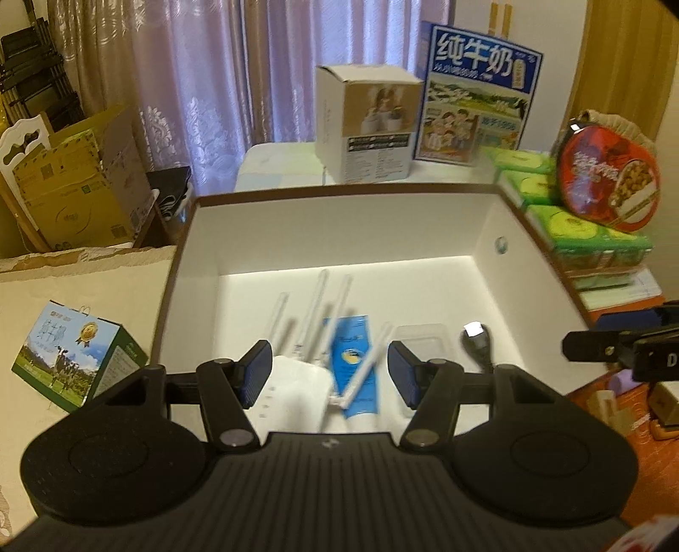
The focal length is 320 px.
**Camera distance of the spot at pixel (89, 388)? Roughly is fine.**
The spot at pixel (89, 388) appears at a camera distance of 40 centimeters.

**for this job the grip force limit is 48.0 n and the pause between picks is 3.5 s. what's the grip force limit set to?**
48.0 n

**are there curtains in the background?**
yes, there are shiny curtains hanging at the back.

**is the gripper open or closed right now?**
the gripper is open.

**Which has the larger distance to the camera, the spot at pixel (319, 133) or the white product carton at (369, 128)?**
Between the spot at pixel (319, 133) and the white product carton at (369, 128), the one lying at greater depth is the spot at pixel (319, 133).

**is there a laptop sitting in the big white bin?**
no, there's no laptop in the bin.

